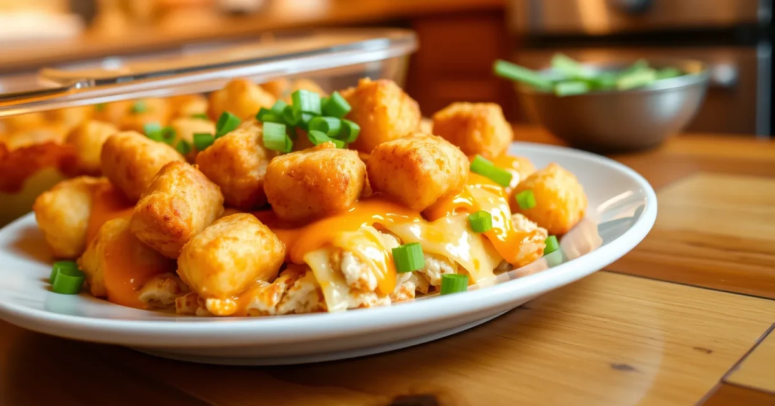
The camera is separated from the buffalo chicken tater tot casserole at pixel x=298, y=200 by 36.4 centimetres.
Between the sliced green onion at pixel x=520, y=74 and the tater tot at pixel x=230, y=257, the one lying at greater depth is the sliced green onion.
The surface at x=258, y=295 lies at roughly 34.8 centimetres from the camera.
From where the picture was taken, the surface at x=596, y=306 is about 37.1 centimetres away.
